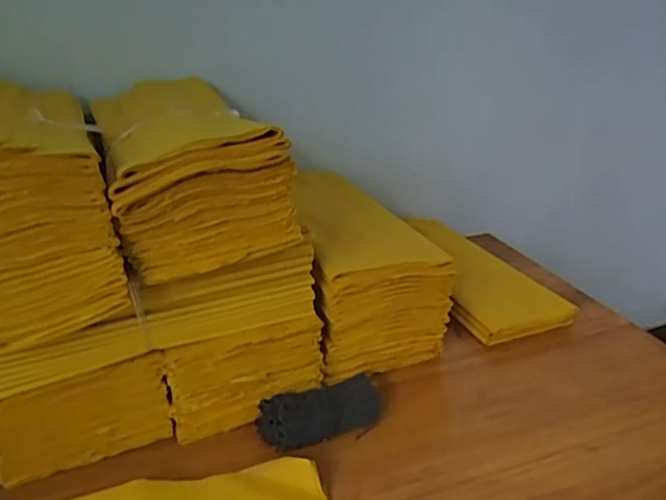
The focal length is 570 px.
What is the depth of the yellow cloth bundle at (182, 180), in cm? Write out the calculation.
Edge pixels: (179, 78), (217, 269)
Real size ≈ 19.1 cm
Apparent size = √((217 − 179)² + (269 − 78)²) = 195 px
Distance = focal length × real size / apparent size = 570 × 19.1 / 195 = 55.8 cm
